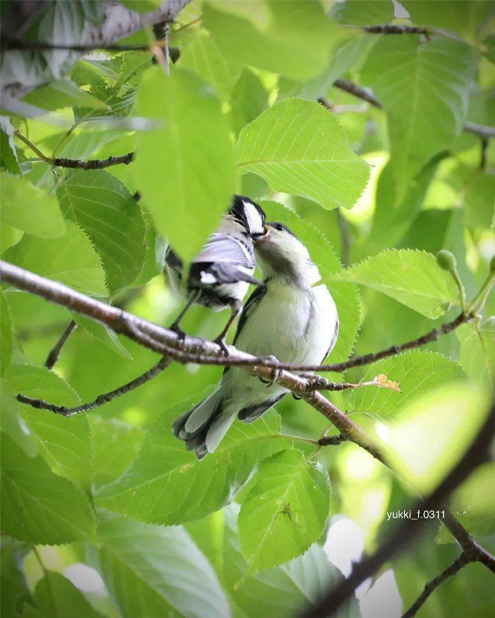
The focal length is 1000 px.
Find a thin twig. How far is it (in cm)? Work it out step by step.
Pixel: (99, 397)
Opposite edges: (20, 402), (170, 363)
Apparent size = sqrt((170 - 20)^2 + (402 - 363)^2) = 155 px
Real size ≈ 7.4 cm
Depth = focal length * real size / apparent size = 1000 * 7.4 / 155 = 47.7 cm
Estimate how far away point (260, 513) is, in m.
0.541
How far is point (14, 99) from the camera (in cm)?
40.4
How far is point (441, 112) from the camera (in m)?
0.663
